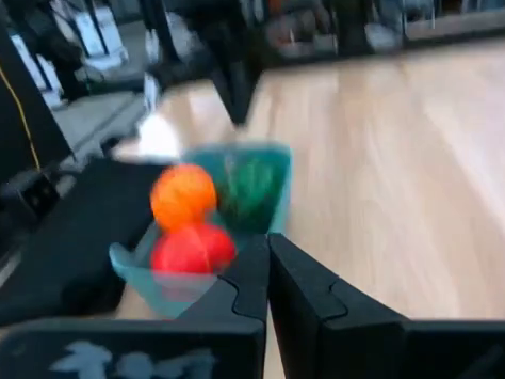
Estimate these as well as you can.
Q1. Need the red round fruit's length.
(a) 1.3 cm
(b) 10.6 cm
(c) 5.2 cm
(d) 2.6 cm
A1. (c)

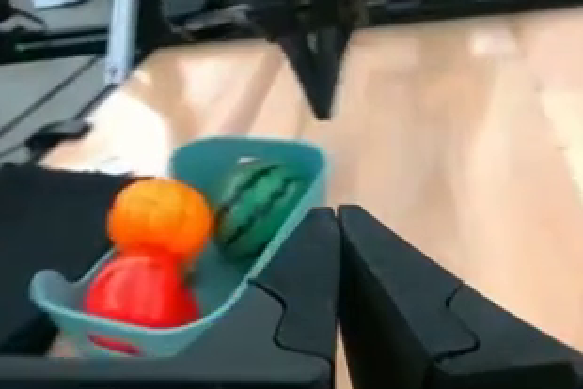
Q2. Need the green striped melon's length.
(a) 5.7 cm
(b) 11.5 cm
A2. (a)

